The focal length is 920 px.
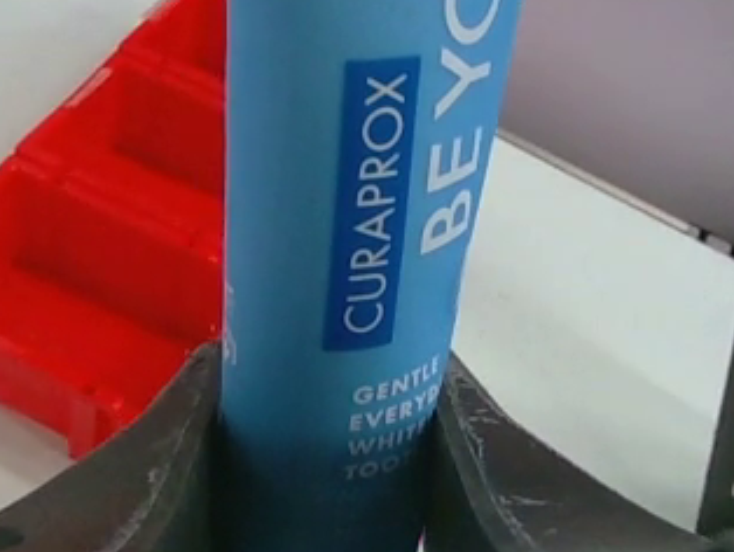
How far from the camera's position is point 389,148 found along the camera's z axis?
0.09 m

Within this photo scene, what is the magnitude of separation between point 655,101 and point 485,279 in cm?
24.7

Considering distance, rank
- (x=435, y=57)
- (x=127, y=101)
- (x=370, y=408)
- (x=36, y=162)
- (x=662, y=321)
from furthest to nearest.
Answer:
(x=662, y=321) > (x=127, y=101) > (x=36, y=162) > (x=370, y=408) > (x=435, y=57)

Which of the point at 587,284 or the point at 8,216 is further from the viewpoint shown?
the point at 587,284

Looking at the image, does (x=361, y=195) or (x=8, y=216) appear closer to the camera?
(x=361, y=195)

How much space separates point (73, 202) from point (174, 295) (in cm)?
8.2

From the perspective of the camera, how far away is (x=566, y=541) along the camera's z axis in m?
0.07

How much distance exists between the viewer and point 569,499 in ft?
0.28

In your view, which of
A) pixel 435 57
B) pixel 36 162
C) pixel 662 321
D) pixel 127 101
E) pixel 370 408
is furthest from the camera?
pixel 662 321

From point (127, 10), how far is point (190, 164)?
20.5 centimetres

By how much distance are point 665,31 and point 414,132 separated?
72.0 centimetres

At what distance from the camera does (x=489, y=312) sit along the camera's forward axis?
2.168ft

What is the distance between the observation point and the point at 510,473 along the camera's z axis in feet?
0.30

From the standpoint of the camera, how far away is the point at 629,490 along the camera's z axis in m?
0.60

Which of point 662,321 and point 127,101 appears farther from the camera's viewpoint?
point 662,321

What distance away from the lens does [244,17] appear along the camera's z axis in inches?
3.44

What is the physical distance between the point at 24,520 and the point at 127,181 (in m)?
0.59

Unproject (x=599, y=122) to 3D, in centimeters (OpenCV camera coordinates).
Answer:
(20.9, -13.8, 82.2)

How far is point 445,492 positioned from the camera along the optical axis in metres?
0.11

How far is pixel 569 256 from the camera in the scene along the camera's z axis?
2.358 ft

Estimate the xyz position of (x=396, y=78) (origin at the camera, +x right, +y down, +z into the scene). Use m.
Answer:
(0.003, -0.019, 0.086)

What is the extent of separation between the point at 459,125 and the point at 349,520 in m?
0.05

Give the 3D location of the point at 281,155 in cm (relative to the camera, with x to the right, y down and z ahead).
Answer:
(-0.9, -1.2, 9.1)
